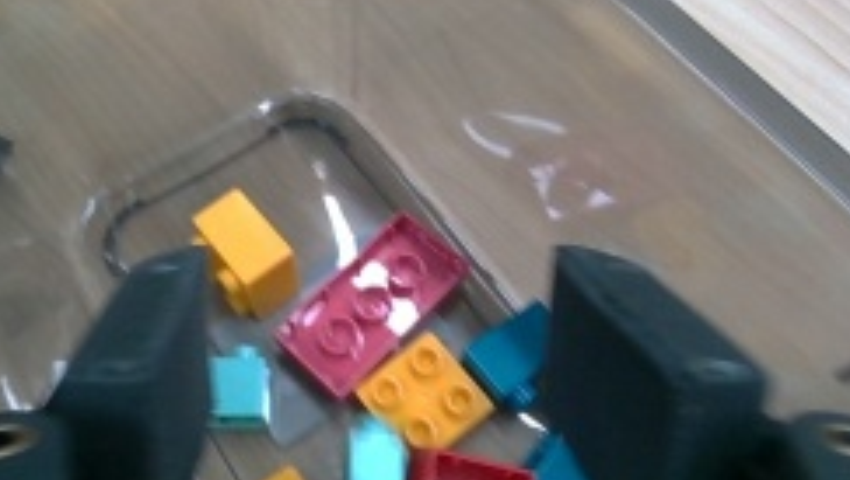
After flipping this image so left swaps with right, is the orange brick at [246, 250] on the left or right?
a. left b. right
b
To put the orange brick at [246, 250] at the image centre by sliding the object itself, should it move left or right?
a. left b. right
b
